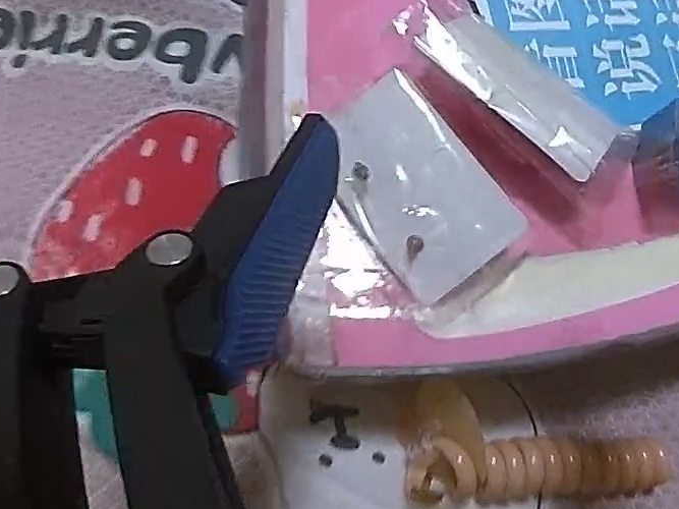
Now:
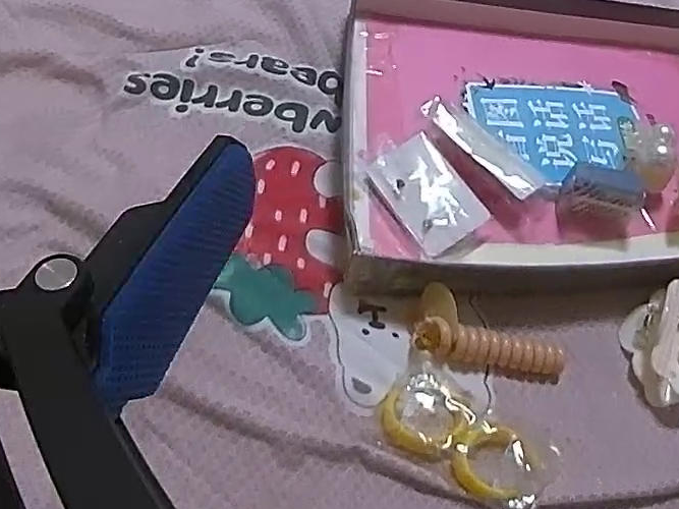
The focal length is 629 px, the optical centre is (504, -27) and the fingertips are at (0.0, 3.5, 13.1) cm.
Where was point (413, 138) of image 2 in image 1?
[384, 81]
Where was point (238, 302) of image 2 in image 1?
[105, 430]
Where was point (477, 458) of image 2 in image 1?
out of view
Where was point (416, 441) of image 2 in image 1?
out of view
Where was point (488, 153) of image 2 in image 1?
[513, 92]
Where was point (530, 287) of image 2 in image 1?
[601, 349]
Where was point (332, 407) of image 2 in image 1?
out of view
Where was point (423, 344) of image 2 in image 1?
[427, 487]
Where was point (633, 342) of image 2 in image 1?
out of view
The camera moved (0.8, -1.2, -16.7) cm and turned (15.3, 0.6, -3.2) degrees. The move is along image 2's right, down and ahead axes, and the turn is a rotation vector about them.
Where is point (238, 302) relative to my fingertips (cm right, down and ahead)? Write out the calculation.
Same point in image 1: (105, 430)
Lens distortion: too large to triangulate
Depth ≈ 23.8 cm
Right of the camera ≈ -12.1 cm
Down from the camera ≈ 15.0 cm
From the fingertips = (right, down, depth) − fingertips = (-12.1, 15.0, 23.8) − (0.0, 3.5, 13.1) = (-12.1, 11.5, 10.7) cm
Between the fingers? no
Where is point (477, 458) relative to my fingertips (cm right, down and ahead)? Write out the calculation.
Same point in image 1: out of view, so can't triangulate
Depth ≈ 20.8 cm
Right of the camera ≈ -1.1 cm
Down from the camera ≈ 20.6 cm
From the fingertips = (right, down, depth) − fingertips = (-1.1, 20.6, 20.8) − (0.0, 3.5, 13.1) = (-1.1, 17.1, 7.7) cm
Between the fingers? no
